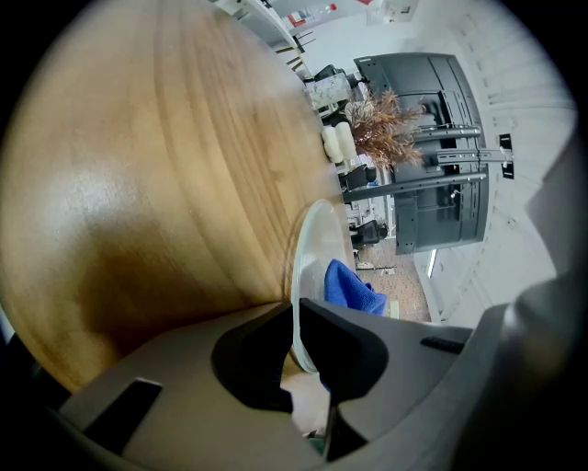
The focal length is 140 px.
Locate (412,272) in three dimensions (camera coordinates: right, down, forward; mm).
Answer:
(3814, 1243, 3658)

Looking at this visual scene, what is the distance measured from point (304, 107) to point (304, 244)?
31.0 cm

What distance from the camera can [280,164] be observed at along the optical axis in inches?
5.07

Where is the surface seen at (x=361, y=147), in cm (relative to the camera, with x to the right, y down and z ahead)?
(17.6, -23.1, 31.2)

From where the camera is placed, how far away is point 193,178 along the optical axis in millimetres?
56

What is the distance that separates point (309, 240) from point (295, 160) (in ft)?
0.331

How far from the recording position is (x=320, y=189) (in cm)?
24.0

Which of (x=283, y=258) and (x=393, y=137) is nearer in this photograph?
(x=283, y=258)

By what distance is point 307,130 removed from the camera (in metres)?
0.229

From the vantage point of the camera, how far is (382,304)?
14.3 cm

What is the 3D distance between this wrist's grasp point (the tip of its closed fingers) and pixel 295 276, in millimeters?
26

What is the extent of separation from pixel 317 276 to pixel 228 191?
0.436ft

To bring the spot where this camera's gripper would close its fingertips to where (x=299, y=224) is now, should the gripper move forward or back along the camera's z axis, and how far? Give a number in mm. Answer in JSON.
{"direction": "forward", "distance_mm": 43}

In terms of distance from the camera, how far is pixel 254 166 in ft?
0.316

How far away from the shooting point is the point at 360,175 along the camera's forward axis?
1938 mm

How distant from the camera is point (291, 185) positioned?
0.477 ft

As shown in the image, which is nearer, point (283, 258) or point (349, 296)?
point (283, 258)

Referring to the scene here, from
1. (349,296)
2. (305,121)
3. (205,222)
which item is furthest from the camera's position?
(305,121)

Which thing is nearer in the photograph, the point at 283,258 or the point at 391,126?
the point at 283,258

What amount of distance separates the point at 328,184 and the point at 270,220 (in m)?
0.246

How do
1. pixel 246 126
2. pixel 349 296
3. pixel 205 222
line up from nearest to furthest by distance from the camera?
pixel 205 222 < pixel 246 126 < pixel 349 296

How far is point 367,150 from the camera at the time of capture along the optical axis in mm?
310

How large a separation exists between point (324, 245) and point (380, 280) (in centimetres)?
491.7

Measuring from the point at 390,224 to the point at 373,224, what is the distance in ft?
4.575

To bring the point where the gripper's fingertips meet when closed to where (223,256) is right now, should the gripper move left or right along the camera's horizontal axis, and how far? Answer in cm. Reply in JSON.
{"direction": "left", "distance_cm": 4.6}

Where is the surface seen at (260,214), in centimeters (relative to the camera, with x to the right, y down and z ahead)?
(-2.5, -1.4, 9.8)

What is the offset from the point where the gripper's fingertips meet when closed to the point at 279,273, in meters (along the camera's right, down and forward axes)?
(-0.021, -0.021, 0.004)
